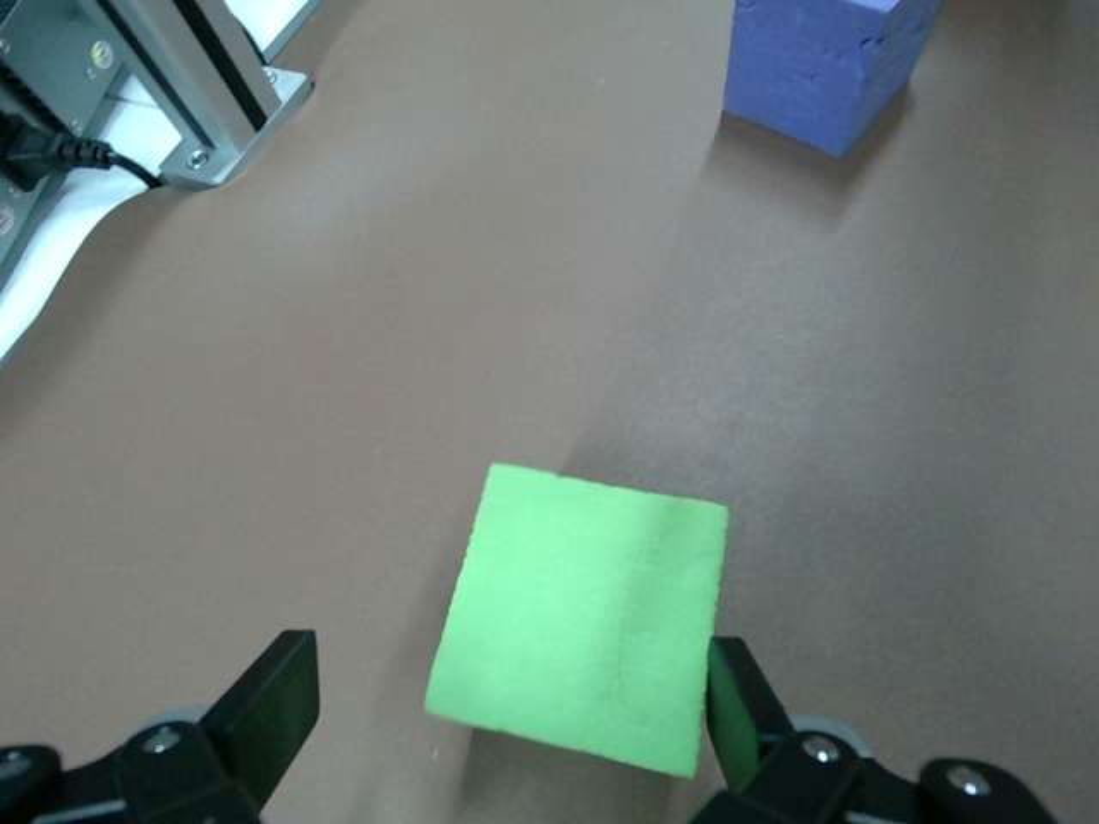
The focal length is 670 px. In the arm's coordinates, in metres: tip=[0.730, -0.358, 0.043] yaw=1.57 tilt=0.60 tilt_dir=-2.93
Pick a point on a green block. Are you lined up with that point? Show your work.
Green block: pixel (584, 627)
Where the gripper would land if lowered straight down: (513, 670)
Gap right in the picture ≈ 0.020 m
Gap up in the picture ≈ 0.006 m
Picture right, in the arm's axes = (cos(yaw), sin(yaw)) = (cos(1.57), sin(1.57)) = (0.001, 1.000)
Picture up, in the arm's axes = (-sin(yaw), cos(yaw)) = (-1.000, 0.001)
Move = gap right × picture right + gap up × picture up = 0.020 × (0.001, 1.000) + 0.006 × (-1.000, 0.001) = (-0.006, 0.020) m
Goal = tip + move = (0.730, -0.358) + (-0.006, 0.020) = (0.724, -0.338) m
Length of the move = √((-0.006)² + 0.020²) = 0.021 m
Lined up (within 0.02 m)? 0.021 ≥ 0.02, so no
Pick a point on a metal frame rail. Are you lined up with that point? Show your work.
Metal frame rail: pixel (189, 86)
Where the gripper would land if lowered straight down: (513, 670)
Gap right in the picture ≈ -0.148 m
Gap up in the picture ≈ 0.248 m
Picture right, in the arm's axes = (cos(yaw), sin(yaw)) = (cos(1.57), sin(1.57)) = (0.001, 1.000)
Picture up, in the arm's axes = (-sin(yaw), cos(yaw)) = (-1.000, 0.001)
Move = gap right × picture right + gap up × picture up = -0.148 × (0.001, 1.000) + 0.248 × (-1.000, 0.001) = (-0.248, -0.148) m
Goal = tip + move = (0.730, -0.358) + (-0.248, -0.148) = (0.482, -0.506) m
Length of the move = √((-0.248)² + (-0.148)²) = 0.289 m
Lined up (within 0.02 m)? 0.289 ≥ 0.02, so no
